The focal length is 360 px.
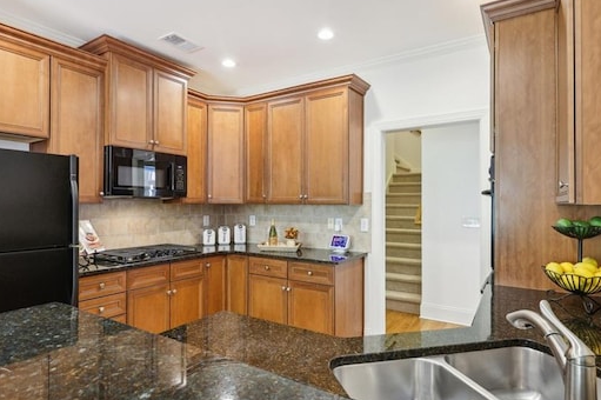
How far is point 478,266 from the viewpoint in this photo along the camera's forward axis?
407 cm

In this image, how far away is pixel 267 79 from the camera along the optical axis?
402 centimetres

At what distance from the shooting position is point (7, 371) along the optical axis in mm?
698

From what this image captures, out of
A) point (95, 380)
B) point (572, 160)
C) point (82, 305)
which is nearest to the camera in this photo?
point (95, 380)

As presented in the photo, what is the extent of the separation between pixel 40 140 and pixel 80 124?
287 millimetres

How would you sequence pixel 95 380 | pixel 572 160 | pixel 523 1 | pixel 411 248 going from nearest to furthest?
pixel 95 380, pixel 572 160, pixel 523 1, pixel 411 248

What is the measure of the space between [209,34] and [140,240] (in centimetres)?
199

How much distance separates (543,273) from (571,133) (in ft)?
3.13

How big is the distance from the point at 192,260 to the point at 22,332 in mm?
2339

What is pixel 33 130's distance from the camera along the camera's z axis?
2452mm

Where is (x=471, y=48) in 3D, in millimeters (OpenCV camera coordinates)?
(1429, -1268, 3055)

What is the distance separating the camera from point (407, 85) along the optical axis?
11.0 ft

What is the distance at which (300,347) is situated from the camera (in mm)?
1183

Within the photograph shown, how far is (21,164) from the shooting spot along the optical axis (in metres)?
1.97

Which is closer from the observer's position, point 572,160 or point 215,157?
point 572,160

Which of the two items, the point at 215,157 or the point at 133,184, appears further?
the point at 215,157

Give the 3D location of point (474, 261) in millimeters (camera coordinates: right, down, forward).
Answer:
(1960, 697, 4090)

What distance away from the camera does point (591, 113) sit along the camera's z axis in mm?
1221

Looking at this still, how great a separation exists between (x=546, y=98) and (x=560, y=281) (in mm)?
922

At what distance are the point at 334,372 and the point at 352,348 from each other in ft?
0.39

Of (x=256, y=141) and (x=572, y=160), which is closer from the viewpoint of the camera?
(x=572, y=160)

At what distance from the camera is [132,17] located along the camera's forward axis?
103 inches

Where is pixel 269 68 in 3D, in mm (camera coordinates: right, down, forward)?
(-315, -1339, 3691)
